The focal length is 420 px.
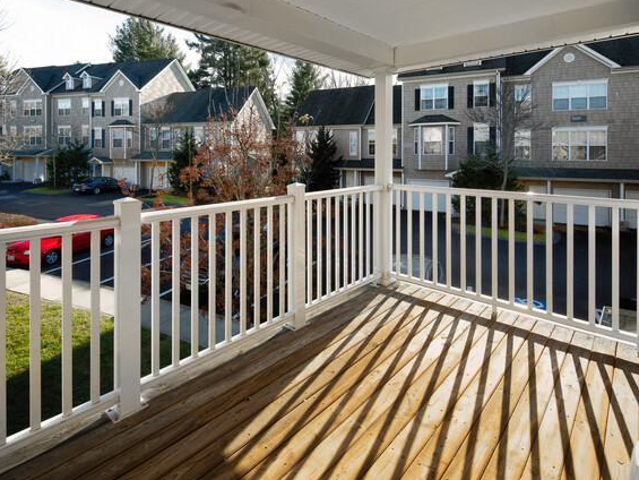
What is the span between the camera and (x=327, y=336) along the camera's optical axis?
2688mm

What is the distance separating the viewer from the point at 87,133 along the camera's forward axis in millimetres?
16288

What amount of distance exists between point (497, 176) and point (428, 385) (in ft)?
49.8

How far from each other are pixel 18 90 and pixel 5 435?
11976 mm

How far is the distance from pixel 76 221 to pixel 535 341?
8.43 ft

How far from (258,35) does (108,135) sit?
54.9 feet

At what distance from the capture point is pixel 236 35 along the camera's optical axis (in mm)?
2715

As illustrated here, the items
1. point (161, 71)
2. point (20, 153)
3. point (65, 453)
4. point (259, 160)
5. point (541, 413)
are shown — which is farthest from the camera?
point (161, 71)

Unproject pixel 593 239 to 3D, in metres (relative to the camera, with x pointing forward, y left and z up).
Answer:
(2.54, -1.61, 0.00)

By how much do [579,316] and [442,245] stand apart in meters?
6.38

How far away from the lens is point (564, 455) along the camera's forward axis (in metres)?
1.61

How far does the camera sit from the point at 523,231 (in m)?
16.3

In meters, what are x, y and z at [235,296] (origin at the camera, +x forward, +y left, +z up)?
(5.91, 1.17, -0.78)

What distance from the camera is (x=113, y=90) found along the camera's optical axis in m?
18.1

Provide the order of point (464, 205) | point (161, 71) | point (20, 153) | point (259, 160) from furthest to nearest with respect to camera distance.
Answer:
point (161, 71)
point (20, 153)
point (259, 160)
point (464, 205)

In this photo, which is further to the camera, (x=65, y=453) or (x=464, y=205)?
(x=464, y=205)

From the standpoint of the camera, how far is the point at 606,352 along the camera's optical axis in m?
2.48

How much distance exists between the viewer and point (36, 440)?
1.60m

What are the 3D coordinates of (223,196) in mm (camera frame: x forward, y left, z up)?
(6166, 1404, 635)

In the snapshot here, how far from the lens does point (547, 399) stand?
6.54ft

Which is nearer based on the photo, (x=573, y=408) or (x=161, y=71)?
(x=573, y=408)

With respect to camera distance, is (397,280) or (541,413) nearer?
(541,413)

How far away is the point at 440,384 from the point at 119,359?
1.51 meters
